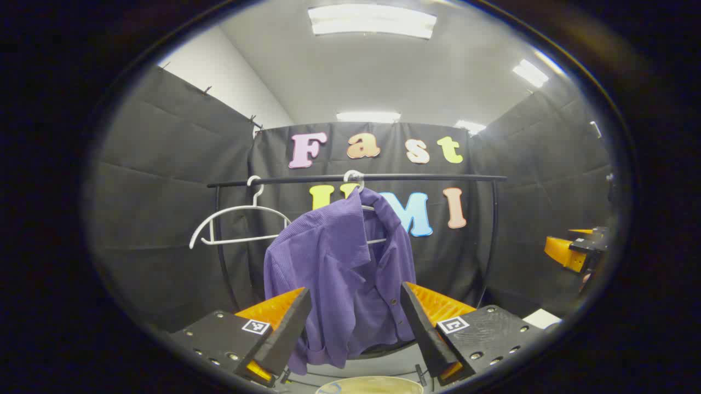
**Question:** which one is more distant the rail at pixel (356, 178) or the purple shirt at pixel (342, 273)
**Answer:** The rail

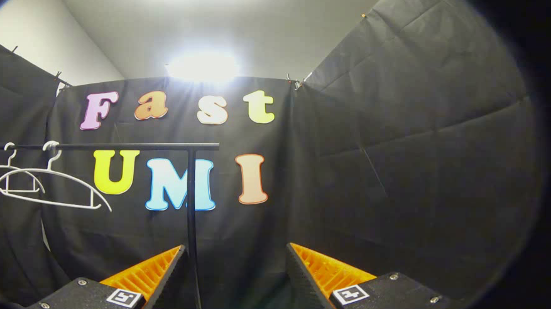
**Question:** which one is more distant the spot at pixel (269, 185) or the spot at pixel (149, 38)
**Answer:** The spot at pixel (149, 38)

